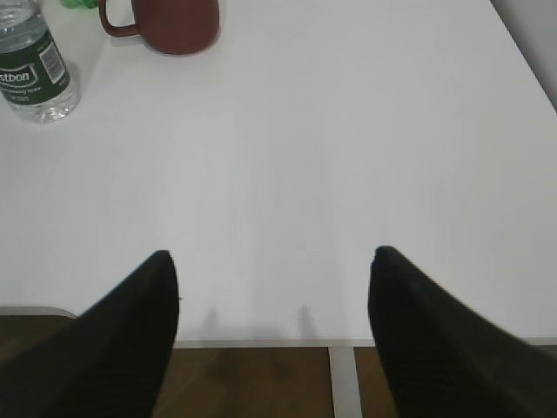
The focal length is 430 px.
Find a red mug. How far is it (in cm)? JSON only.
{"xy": [177, 26], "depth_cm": 40.3}
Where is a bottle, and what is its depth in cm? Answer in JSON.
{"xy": [37, 86], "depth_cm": 34.6}
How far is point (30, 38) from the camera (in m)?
0.319
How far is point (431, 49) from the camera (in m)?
0.434
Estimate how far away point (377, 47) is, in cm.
43.6
